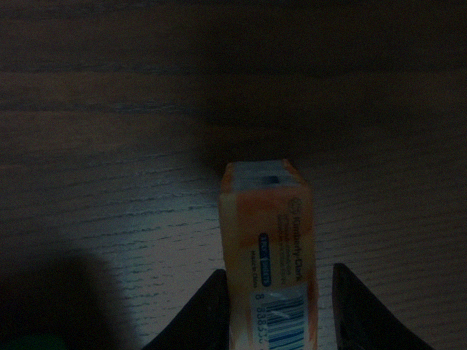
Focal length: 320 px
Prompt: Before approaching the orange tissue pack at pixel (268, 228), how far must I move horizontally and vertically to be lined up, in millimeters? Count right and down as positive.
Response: [-1, -25]

